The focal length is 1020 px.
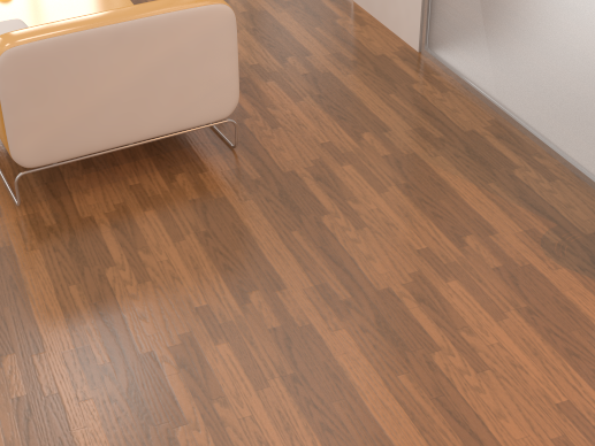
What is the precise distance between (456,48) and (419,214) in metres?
1.15

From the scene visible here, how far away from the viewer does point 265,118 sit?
4307mm

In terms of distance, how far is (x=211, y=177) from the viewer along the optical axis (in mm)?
3921

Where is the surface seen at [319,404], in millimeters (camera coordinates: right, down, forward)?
(60, 513, 2916)

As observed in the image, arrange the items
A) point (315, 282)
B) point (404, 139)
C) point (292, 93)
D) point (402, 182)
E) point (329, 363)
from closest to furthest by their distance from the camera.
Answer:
point (329, 363) → point (315, 282) → point (402, 182) → point (404, 139) → point (292, 93)

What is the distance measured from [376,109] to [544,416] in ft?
6.03

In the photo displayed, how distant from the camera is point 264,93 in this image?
4500mm

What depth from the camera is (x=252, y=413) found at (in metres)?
2.88

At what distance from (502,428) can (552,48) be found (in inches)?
65.3

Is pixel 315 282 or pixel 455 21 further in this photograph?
pixel 455 21

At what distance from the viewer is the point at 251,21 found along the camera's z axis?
5166 millimetres

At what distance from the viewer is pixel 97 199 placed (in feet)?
12.5

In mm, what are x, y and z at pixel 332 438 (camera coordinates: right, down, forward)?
(92, 587, 2807)

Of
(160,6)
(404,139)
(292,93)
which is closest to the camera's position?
(160,6)

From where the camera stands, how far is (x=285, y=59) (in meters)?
4.79

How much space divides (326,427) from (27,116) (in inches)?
61.3

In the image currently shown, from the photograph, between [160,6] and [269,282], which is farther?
[160,6]

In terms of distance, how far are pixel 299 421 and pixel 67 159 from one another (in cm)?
144

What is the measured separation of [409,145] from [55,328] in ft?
5.43

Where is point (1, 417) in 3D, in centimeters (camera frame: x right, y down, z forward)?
(-84, 55, 286)

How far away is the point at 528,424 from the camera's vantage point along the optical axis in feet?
9.36

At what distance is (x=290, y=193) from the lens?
12.5 ft
